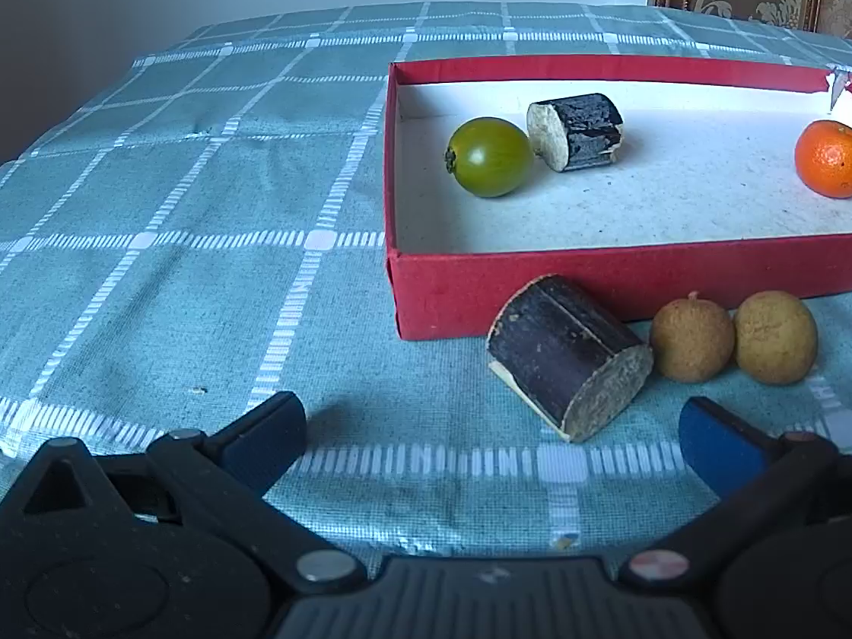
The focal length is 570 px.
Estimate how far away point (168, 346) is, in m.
0.171
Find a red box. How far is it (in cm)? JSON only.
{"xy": [676, 169], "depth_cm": 26.7}
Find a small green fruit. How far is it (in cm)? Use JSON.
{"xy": [491, 155], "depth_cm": 22.2}
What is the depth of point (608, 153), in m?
0.248
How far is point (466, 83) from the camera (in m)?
0.305
